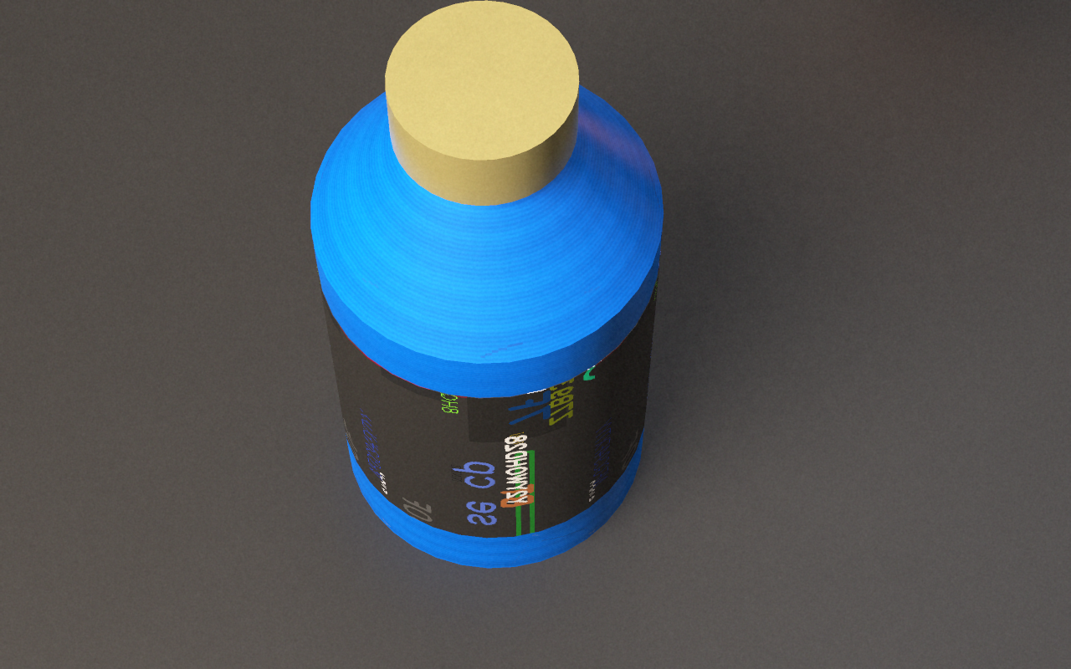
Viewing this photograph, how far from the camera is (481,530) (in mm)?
425

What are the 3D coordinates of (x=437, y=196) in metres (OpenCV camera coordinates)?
(-0.015, -0.022, 0.355)

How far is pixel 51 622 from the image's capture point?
0.436m

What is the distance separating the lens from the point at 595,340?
0.372m

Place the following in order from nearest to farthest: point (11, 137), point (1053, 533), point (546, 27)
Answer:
point (546, 27) < point (1053, 533) < point (11, 137)

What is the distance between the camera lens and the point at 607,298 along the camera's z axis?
36.9 centimetres

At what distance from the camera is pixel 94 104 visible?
1.621 ft

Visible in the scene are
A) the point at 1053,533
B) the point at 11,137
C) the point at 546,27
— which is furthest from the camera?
the point at 11,137

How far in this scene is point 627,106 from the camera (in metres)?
0.494

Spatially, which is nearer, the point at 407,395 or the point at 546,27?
the point at 546,27

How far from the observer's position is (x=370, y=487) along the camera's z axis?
43.7cm

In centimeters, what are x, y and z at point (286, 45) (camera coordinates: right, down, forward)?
(-5.5, -6.4, 50.2)

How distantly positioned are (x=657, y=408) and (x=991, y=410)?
0.068 meters

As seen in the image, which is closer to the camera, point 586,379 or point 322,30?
point 586,379

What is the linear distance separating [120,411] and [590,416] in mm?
112

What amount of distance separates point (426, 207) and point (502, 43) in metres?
0.029

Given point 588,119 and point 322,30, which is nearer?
point 588,119

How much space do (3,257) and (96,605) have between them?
8.3 centimetres

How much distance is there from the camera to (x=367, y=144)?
1.211 ft

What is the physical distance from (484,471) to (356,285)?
0.165 feet

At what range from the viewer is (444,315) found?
0.363 meters

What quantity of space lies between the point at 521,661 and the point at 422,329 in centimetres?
9.3

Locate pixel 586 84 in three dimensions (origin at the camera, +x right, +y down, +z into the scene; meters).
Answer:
(0.011, -0.055, 0.496)
